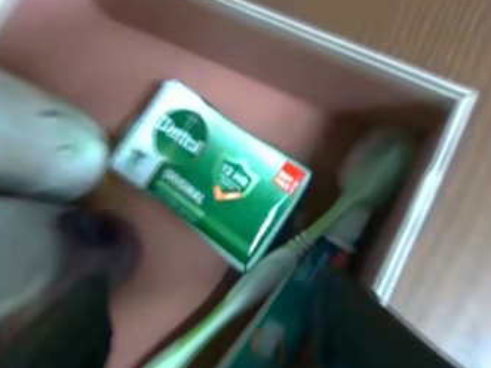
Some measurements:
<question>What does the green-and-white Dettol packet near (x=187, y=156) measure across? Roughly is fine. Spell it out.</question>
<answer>five centimetres</answer>
